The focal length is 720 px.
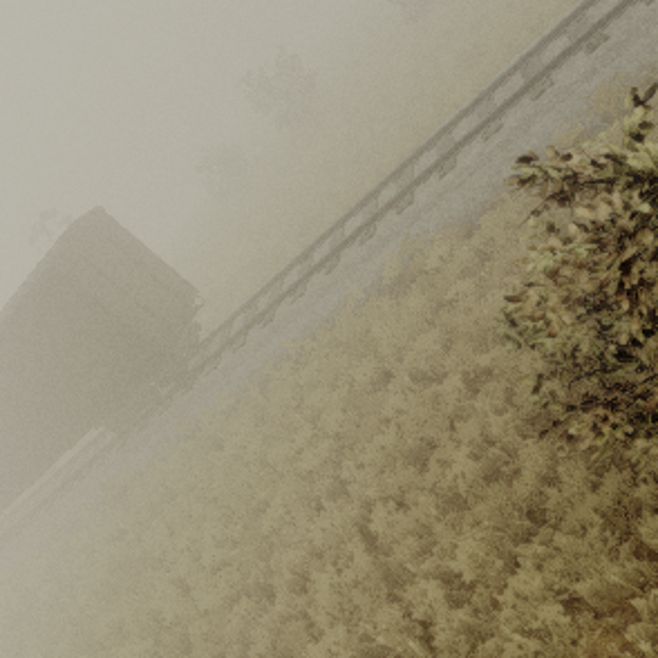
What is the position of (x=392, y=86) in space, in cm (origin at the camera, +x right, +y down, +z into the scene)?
(190, -821, 2555)

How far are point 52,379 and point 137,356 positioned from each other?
2.74 meters

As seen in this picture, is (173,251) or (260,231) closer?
(260,231)

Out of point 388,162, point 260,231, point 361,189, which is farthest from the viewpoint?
point 260,231

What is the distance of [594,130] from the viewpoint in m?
12.5

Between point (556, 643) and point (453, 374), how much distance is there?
14.3 ft

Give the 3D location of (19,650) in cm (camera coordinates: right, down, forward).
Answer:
(-741, 772, 1580)

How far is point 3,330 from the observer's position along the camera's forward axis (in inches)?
672

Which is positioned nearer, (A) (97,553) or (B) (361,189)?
(A) (97,553)

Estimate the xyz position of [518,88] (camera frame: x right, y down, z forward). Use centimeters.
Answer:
(331, -443, 1443)

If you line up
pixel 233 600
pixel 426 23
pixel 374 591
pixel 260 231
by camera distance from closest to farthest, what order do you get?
pixel 374 591 → pixel 233 600 → pixel 260 231 → pixel 426 23

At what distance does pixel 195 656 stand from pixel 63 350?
32.6 feet

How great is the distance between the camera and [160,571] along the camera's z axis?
12.9 meters

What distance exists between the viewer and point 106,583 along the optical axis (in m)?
14.5

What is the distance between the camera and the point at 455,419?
32.7 ft

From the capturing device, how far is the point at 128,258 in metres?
18.5

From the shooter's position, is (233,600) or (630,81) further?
(630,81)

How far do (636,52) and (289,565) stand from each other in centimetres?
963

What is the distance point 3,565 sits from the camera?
71.2 feet

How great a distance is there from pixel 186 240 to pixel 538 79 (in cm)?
3103

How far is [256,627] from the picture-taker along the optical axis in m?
9.67

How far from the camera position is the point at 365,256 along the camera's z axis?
15422mm

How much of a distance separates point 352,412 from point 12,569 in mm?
14995
